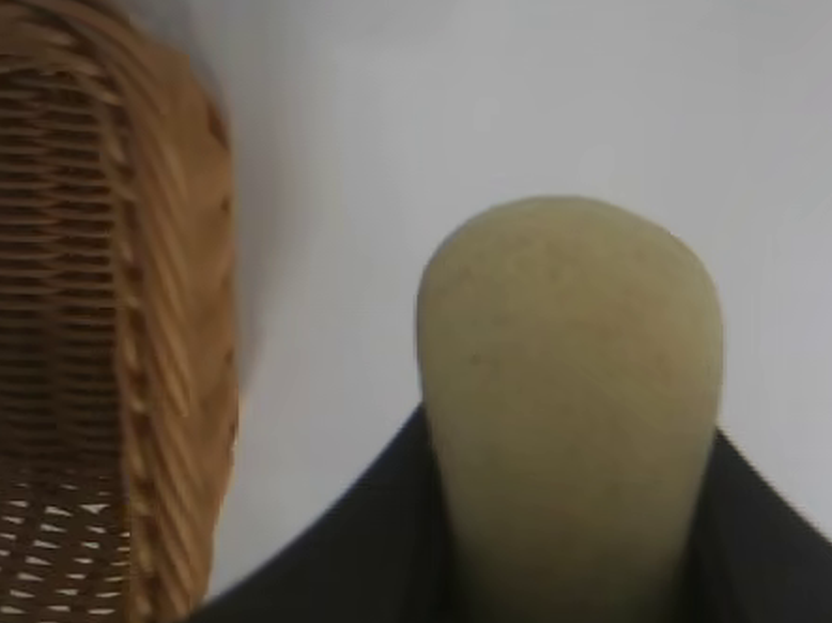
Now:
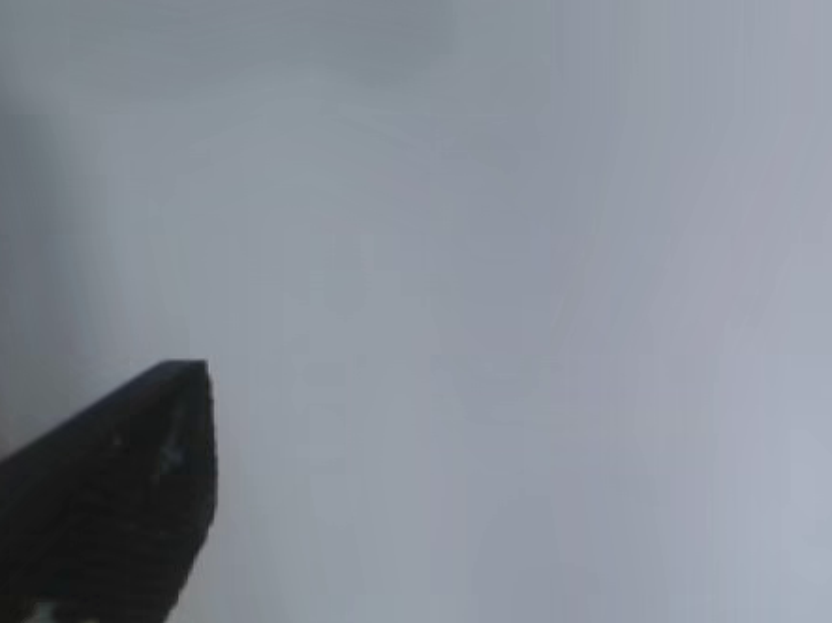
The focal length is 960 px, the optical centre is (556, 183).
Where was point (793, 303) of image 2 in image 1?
out of view
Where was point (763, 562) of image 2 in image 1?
out of view
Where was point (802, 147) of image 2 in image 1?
out of view
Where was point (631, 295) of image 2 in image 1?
out of view
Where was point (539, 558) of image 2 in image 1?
[684, 218]
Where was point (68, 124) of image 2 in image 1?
out of view
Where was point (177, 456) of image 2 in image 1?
on the gripper
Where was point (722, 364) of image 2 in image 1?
out of view
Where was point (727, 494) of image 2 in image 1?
out of view
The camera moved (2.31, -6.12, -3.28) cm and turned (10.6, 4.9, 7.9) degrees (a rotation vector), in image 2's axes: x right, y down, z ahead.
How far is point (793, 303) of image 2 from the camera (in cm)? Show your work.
Match in image 1: out of view, so can't triangulate
Estimated depth ≈ 31.3 cm
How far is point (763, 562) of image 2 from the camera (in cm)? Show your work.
Match in image 1: out of view, so can't triangulate
Estimated depth ≈ 31.0 cm
